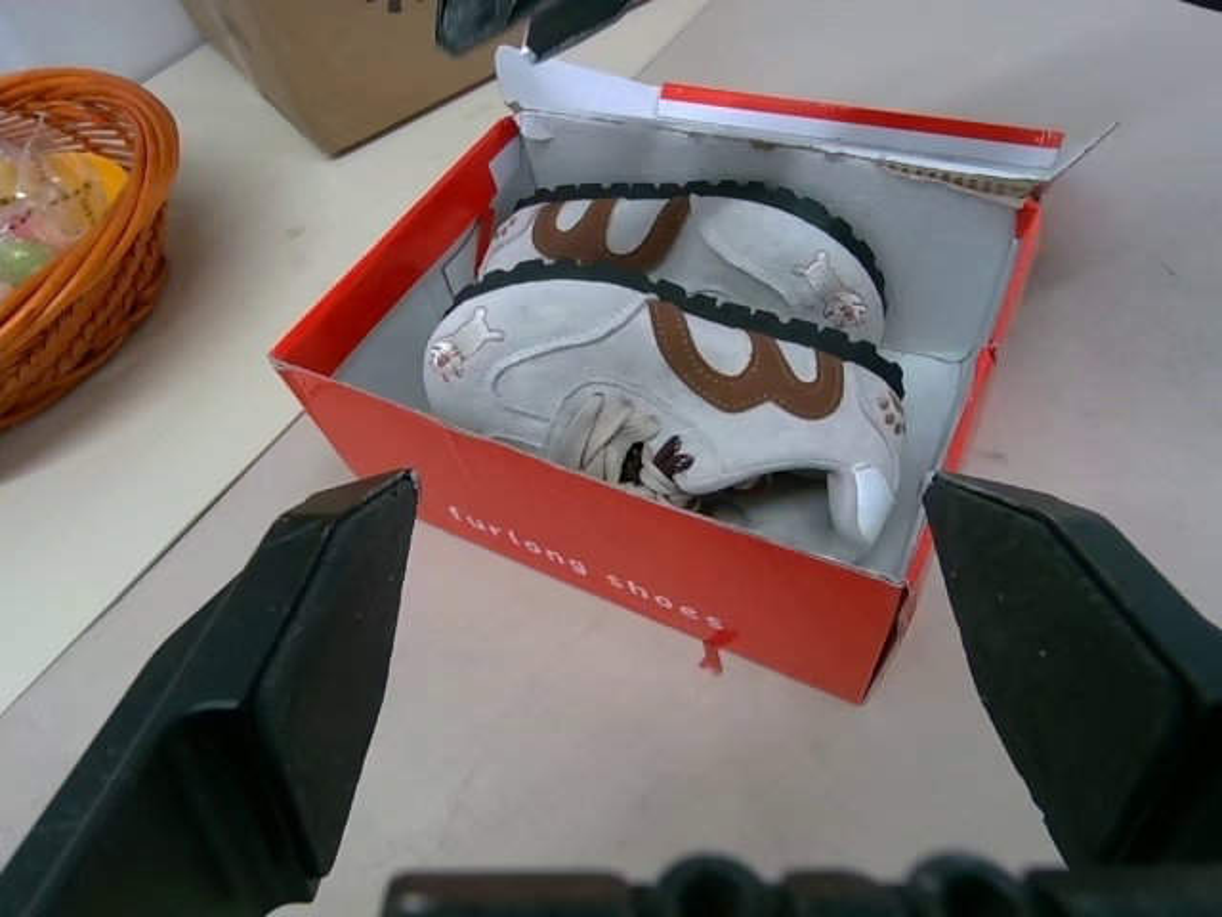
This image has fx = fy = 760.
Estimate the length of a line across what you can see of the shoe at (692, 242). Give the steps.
Physical size ≈ 14.0 cm
Endpoints: (515, 212), (880, 274)
Size in the image = sqrt((880 - 515)^2 + (274 - 212)^2) = 370 px
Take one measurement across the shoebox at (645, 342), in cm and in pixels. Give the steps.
Physical size ≈ 19.0 cm
Endpoints: (556, 577), (740, 95)
Size in the image = sqrt((740 - 556)^2 + (577 - 95)^2) = 516 px
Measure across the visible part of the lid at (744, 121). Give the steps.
Physical size ≈ 20.8 cm
Endpoints: (502, 90), (1072, 163)
Size in the image = sqrt((1072 - 502)^2 + (163 - 90)^2) = 575 px
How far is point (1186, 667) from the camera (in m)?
0.060
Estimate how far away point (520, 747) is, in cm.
23.1
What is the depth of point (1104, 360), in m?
0.283
